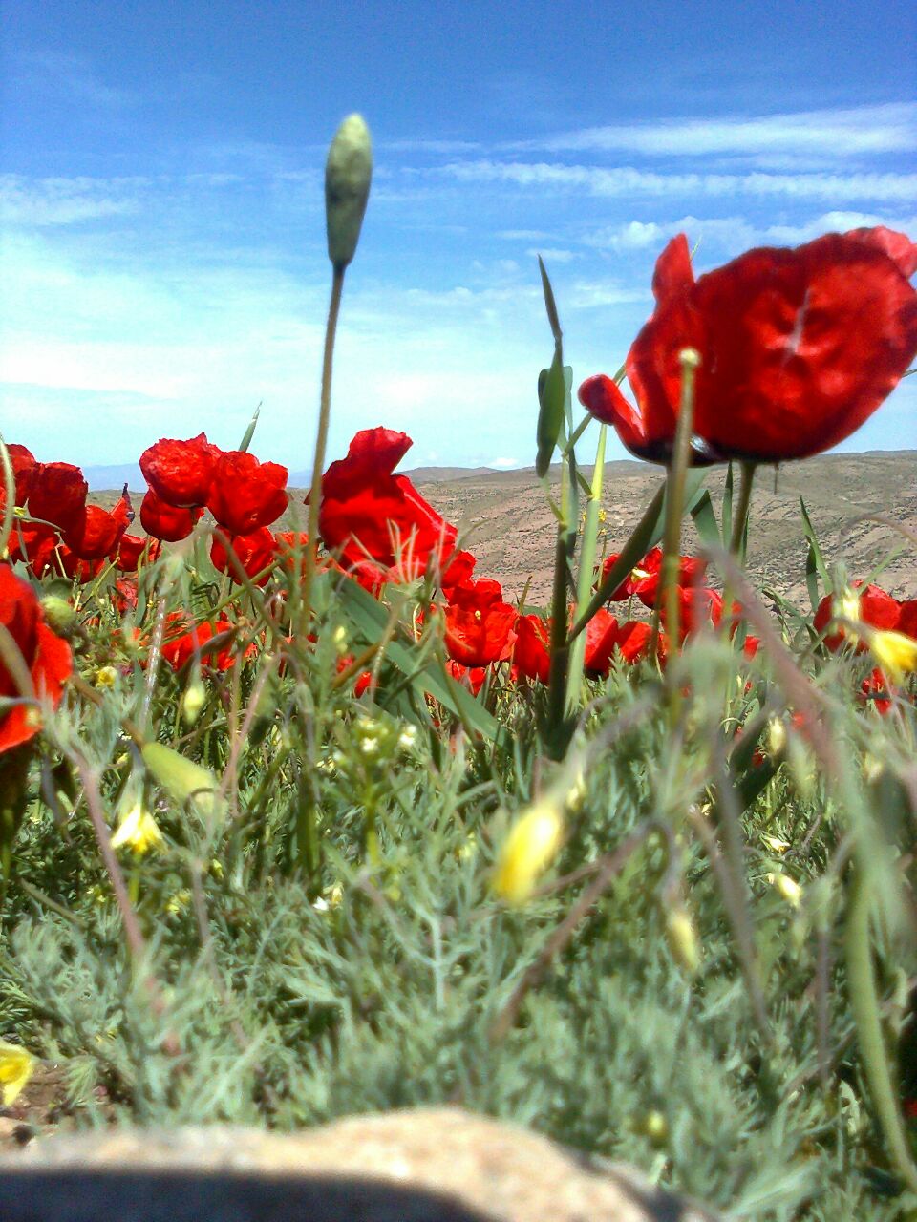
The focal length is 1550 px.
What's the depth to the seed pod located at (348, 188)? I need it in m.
I'd estimate 0.332 m.
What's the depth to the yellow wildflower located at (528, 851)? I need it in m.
I'd estimate 0.239 m.
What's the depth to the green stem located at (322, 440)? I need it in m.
I'd estimate 0.350 m.
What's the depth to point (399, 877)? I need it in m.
I'd estimate 0.316 m.
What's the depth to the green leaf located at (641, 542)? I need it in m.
I'd estimate 0.382 m.
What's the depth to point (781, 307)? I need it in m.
I'd estimate 0.340 m.
